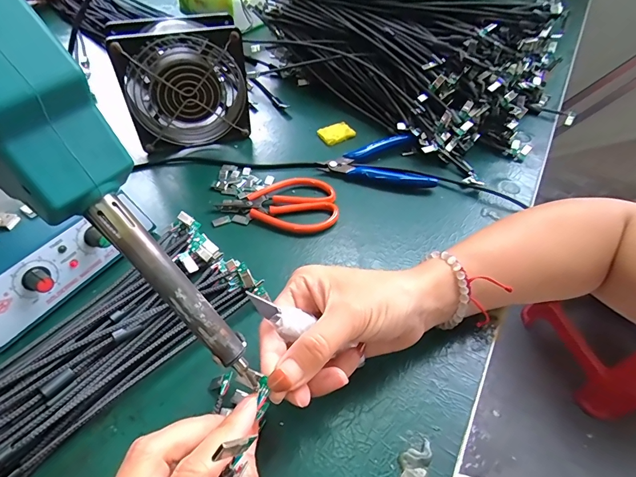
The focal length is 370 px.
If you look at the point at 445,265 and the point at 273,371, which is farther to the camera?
the point at 445,265

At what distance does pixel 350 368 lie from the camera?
0.715 ft

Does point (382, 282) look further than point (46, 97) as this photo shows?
Yes

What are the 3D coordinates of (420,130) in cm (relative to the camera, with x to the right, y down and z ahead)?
(11.6, -12.1, 42.2)

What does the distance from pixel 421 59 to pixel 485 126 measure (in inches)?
4.32

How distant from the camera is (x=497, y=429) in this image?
0.997 m

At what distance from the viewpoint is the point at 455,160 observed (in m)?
0.415

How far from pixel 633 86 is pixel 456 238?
3.636ft

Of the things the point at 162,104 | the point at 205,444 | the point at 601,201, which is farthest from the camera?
the point at 162,104

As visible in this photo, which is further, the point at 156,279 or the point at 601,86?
the point at 601,86

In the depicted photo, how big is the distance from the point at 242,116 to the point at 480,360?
0.338m

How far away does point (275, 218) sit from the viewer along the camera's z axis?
34.9cm

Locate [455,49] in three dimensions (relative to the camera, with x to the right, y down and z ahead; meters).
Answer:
(0.149, -0.205, 0.406)

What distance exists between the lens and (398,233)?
34.1 cm

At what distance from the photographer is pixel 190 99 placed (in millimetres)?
381

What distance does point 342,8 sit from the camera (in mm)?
475

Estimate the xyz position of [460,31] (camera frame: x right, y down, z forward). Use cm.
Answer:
(16.0, -23.3, 42.1)

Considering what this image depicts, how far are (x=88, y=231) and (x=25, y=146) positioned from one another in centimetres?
17.6

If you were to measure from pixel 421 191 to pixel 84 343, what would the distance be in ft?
1.051

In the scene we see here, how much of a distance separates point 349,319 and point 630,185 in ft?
4.476

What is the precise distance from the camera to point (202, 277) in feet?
0.967

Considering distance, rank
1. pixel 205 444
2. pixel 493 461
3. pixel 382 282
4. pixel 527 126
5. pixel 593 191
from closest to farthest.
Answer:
pixel 205 444 → pixel 382 282 → pixel 527 126 → pixel 493 461 → pixel 593 191

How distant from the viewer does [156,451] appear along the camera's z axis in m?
0.146
